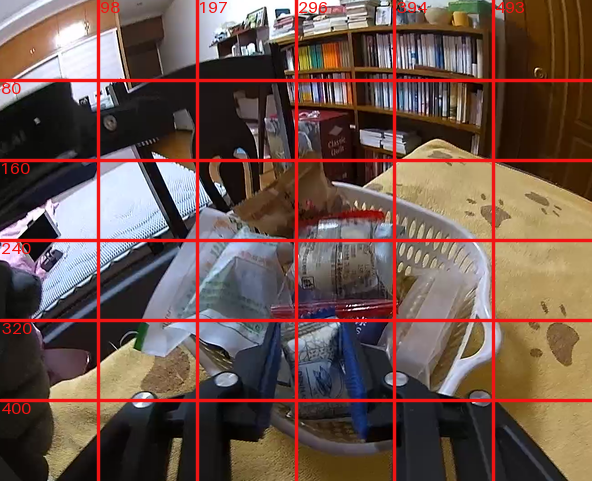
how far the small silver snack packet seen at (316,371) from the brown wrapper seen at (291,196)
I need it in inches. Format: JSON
{"answer_in": 4.4}
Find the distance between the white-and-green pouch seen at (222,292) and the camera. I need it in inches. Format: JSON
{"answer_in": 5.5}
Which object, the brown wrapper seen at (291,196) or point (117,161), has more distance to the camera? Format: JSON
{"answer": "point (117,161)"}
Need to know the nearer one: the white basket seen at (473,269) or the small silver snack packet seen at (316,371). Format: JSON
{"answer": "small silver snack packet"}
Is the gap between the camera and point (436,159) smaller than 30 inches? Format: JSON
{"answer": true}
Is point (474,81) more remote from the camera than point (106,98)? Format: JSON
{"answer": false}
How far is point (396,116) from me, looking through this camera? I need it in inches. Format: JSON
{"answer_in": 61.5}
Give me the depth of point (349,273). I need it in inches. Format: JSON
{"answer_in": 4.9}
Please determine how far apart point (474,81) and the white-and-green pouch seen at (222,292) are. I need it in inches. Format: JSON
{"answer_in": 57.3}
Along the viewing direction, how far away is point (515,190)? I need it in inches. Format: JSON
{"answer_in": 11.9}
